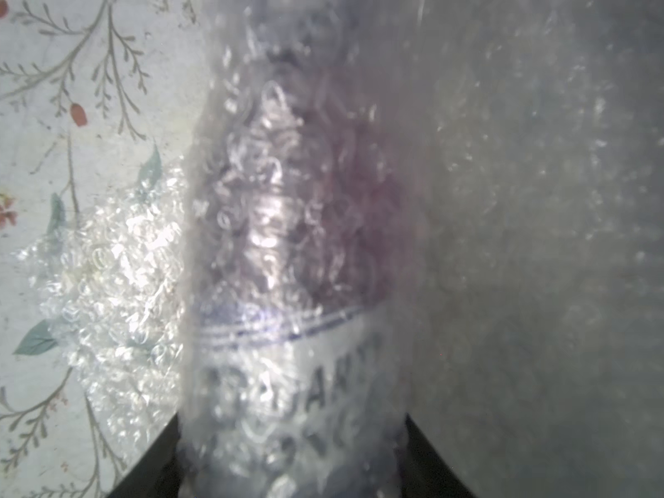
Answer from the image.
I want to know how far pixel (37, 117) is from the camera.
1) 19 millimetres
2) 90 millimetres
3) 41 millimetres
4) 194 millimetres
2
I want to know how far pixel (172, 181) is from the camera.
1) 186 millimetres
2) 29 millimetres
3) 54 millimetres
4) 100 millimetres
4
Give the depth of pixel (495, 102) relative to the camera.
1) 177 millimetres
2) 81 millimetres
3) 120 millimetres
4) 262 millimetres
3
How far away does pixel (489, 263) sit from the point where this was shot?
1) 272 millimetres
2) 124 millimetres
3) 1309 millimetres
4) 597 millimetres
2
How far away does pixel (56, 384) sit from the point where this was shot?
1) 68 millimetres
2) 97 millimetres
2
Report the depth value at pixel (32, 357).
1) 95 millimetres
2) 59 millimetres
1
